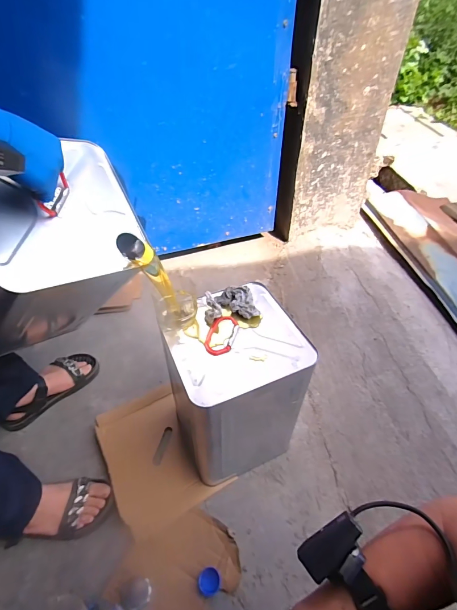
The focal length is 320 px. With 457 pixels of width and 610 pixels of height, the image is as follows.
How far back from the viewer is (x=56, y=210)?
1.473 feet

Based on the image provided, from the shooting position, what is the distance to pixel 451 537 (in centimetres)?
29.9

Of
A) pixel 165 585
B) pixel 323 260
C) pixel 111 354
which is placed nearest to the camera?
pixel 165 585

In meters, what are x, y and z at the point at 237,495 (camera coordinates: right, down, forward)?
(0.019, 0.420, 0.703)

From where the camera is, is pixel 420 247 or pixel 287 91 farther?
pixel 420 247

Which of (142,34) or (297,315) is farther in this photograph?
(297,315)

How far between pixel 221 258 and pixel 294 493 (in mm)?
894

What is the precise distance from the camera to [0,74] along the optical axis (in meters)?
0.75

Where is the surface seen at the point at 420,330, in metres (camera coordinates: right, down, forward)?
(0.574, 0.077, 0.956)

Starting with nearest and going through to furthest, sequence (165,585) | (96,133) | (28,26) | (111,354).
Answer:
1. (165,585)
2. (28,26)
3. (96,133)
4. (111,354)

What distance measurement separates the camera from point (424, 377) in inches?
32.58

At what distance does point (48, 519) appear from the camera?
635 mm

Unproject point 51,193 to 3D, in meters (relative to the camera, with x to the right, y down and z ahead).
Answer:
(-0.230, -0.145, 0.415)

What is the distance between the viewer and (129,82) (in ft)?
2.83

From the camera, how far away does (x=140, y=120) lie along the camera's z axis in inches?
36.66

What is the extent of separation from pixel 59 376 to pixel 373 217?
1.42 meters

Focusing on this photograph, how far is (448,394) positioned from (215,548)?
0.64m

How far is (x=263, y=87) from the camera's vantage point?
3.208ft

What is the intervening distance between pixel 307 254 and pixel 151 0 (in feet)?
2.89

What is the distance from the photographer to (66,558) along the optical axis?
0.63 meters

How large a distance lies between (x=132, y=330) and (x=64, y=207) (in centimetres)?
64.8

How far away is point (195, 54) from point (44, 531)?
1174mm
